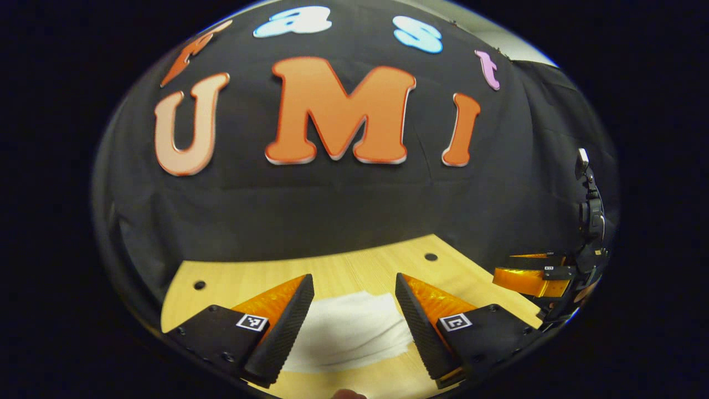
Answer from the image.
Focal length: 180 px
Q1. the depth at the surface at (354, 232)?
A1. roughly 561 mm

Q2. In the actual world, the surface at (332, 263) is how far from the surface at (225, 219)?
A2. roughly 357 mm

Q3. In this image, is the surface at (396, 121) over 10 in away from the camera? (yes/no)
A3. yes

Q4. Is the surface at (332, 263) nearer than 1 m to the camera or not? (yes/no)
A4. yes

